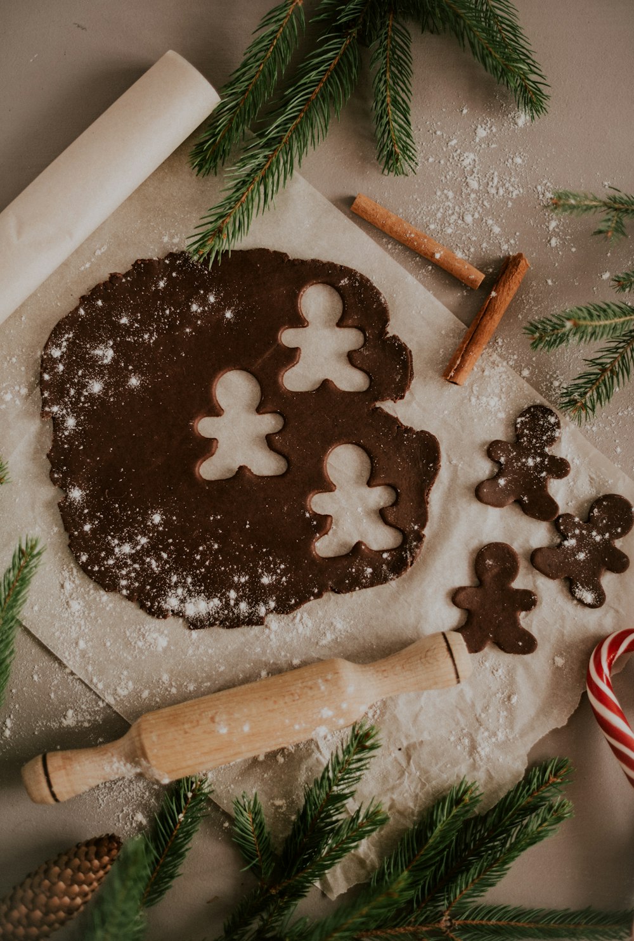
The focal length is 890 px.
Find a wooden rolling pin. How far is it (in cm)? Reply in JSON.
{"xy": [248, 718], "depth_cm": 46.3}
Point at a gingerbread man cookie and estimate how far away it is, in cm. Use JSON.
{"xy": [527, 466], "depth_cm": 51.0}
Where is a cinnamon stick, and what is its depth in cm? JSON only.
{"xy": [416, 240], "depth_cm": 50.9}
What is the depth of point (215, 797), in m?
0.498
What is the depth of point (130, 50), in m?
0.515
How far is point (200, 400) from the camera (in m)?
0.510
